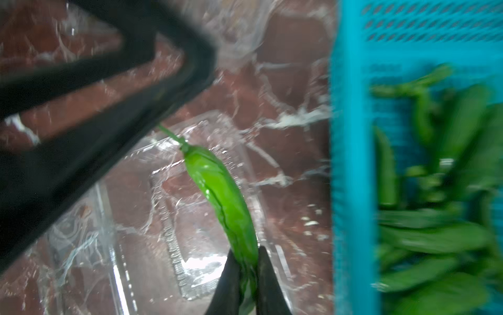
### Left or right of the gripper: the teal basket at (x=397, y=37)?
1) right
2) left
1)

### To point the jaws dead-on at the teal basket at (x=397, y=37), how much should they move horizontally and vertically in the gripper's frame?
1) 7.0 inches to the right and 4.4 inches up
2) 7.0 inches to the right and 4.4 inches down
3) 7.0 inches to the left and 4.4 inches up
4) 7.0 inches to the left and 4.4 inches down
1)

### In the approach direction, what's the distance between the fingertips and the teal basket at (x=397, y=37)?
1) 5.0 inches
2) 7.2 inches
2)

